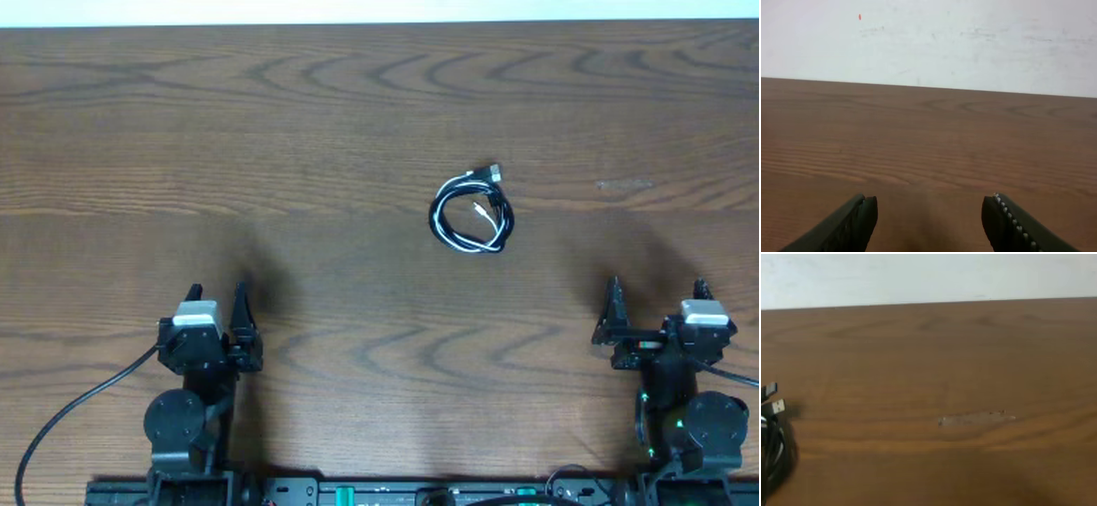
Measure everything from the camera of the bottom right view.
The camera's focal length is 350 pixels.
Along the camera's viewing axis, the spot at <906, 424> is 35.7 cm out.
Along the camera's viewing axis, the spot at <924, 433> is 34.4 cm out.
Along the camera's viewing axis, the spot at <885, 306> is 59.8 cm out.
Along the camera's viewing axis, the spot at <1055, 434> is 33.5 cm out.
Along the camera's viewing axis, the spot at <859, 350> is 47.8 cm out.
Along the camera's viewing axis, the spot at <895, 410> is 37.5 cm out.
